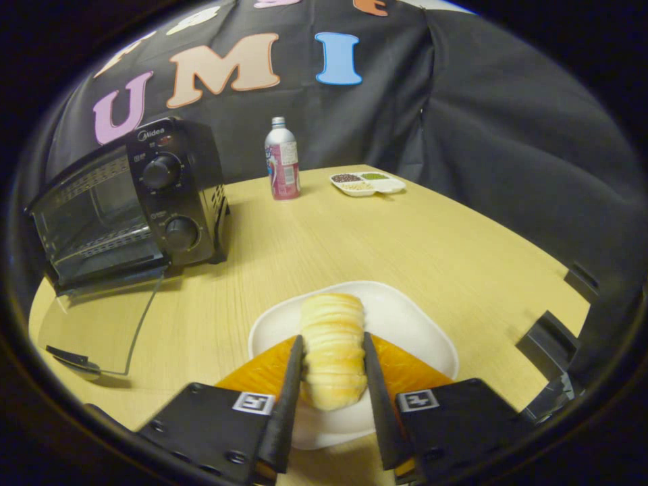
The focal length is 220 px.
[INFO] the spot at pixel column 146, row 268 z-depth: 20 cm.
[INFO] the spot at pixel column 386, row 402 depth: 6 cm.
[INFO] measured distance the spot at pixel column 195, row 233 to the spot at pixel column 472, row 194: 78 cm.
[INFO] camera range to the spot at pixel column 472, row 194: 61 cm.
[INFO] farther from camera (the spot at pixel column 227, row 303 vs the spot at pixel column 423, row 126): The spot at pixel column 423, row 126.
